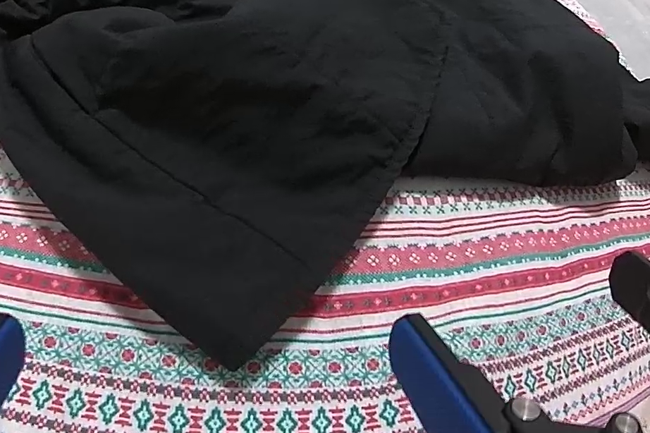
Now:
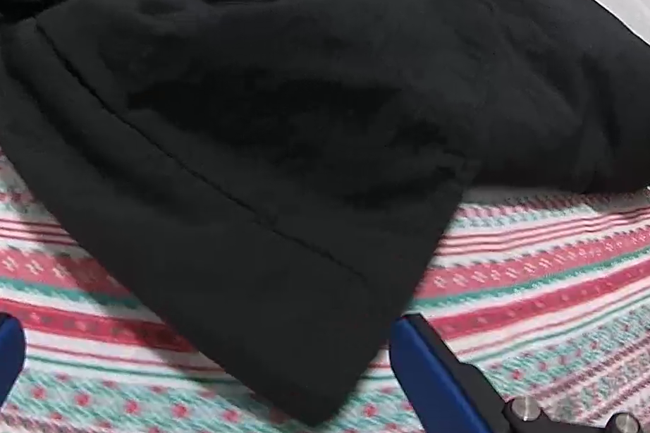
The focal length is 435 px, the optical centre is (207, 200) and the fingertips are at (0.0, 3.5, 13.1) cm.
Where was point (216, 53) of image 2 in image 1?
[171, 63]
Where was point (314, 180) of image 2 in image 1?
[252, 167]
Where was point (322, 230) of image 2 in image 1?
[253, 208]
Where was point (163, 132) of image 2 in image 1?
[126, 128]
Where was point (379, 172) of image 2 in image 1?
[311, 161]
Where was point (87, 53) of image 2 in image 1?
[69, 65]
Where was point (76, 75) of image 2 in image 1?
[60, 83]
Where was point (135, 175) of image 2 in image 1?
[104, 165]
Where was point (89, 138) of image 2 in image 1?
[66, 133]
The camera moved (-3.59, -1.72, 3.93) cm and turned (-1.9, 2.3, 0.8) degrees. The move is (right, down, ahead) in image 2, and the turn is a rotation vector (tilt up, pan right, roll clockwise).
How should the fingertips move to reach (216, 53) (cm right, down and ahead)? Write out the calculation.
Same point in image 1: (171, 63)
Lens distortion: small
Without the rotation = (171, 63) rotated by (1.9, -2.3, -0.8) degrees = (151, 47)
Parallax in x = 151 - 216 = -65 px
Pixels from centre = 151 - 207 = -56 px
Depth = (focal length × move right - pixels from centre × move ahead) / parallax = (435 × (-3.59) - (-56) × 3.93) / (-65) = (-1561.65 - (-220.08)) / (-65) = -1341.57 / (-65) = 20.6 cm
Right of the camera ≈ 0.4 cm
Down from the camera ≈ -7.2 cm
From the fingertips = (right, down, depth) - fingertips = (0.4, -7.2, 20.6) - (0.0, 3.5, 13.1) = (0.4, -10.7, 7.5) cm
Would closing now pinch that exact spot? no
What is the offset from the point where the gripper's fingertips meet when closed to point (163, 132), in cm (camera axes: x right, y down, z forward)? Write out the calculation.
Same point in image 1: (126, 128)
Lens distortion: small
Without the rotation = (126, 128) rotated by (1.9, -2.3, -0.8) degrees = (106, 114)
Parallax in x = 106 - 163 = -57 px
Pixels from centre = 106 - 207 = -101 px
Depth = (focal length × move right - pixels from centre × move ahead) / parallax = (435 × (-3.59) - (-101) × 3.93) / (-57) = (-1561.65 - (-396.93)) / (-57) = -1164.72 / (-57) = 20.4 cm
Right of the camera = (x - centre x) × depth / focal length = (163 - 207) × 20.4 / 435 = -2.1 cm
Down from the camera = (y - centre y) × depth / focal length = (132 - 200) × 20.4 / 435 = -3.2 cm
From the fingertips = (right, down, depth) - fingertips = (-2.1, -3.2, 20.4) - (0.0, 3.5, 13.1) = (-2.1, -6.7, 7.3) cm
Would closing now pinch that exact spot? no
